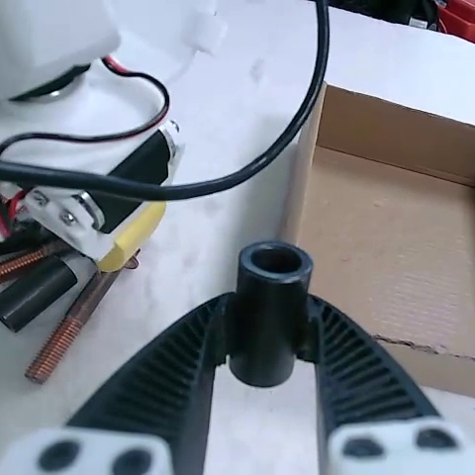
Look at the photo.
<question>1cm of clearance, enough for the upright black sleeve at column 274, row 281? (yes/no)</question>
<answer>no</answer>
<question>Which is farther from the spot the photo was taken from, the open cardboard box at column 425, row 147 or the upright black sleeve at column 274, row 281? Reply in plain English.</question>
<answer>The open cardboard box lies farther out.</answer>
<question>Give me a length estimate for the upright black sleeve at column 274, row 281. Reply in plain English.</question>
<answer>Maybe 4.2cm.</answer>
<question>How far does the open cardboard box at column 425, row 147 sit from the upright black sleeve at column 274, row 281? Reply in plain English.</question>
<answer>The distance is about 20.3cm.</answer>
